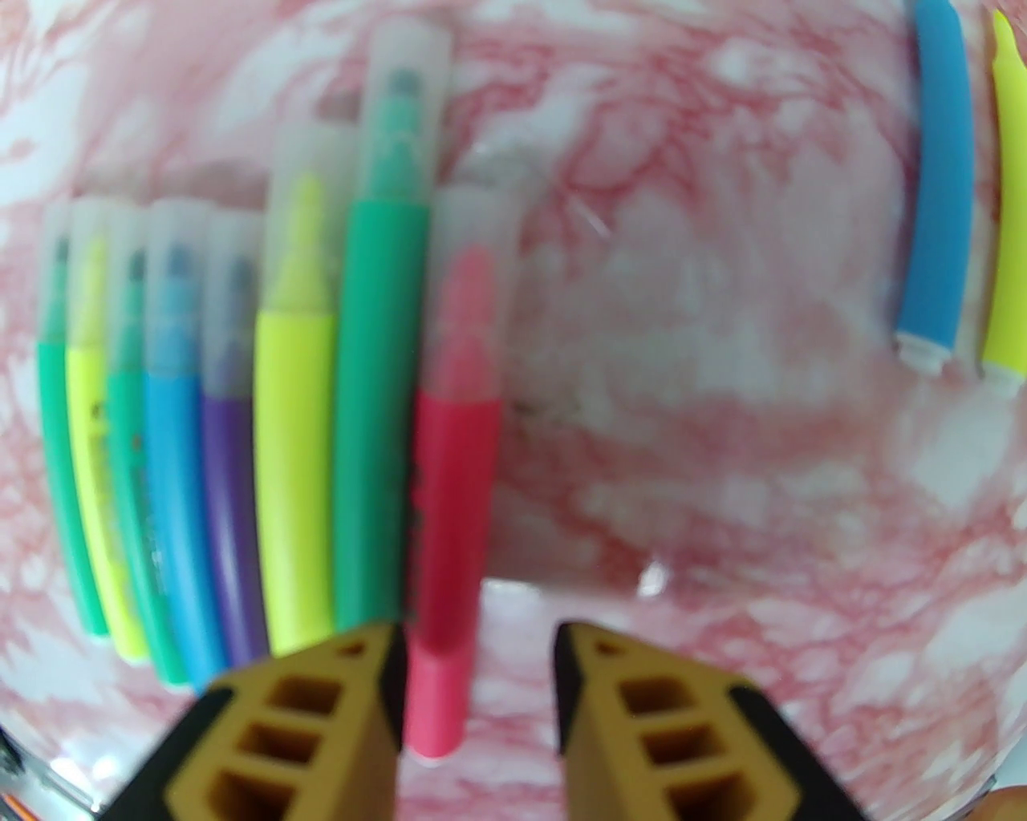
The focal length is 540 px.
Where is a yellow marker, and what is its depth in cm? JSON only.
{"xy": [87, 277], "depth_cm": 9.9}
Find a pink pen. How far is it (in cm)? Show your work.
Location: (476, 220)
Opposite edges: (415, 468), (494, 475)
Size in pixels = sqrt((494 - 415)^2 + (475 - 468)^2) = 79 px
Real size ≈ 1.4 cm
Distance from the camera = focal length * real size / size in pixels = 540 * 1.4 / 79 = 9.6 cm
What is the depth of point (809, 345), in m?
0.09
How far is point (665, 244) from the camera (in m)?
0.09
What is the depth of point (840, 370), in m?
0.09
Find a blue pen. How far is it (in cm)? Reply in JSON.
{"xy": [176, 249], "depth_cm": 9.6}
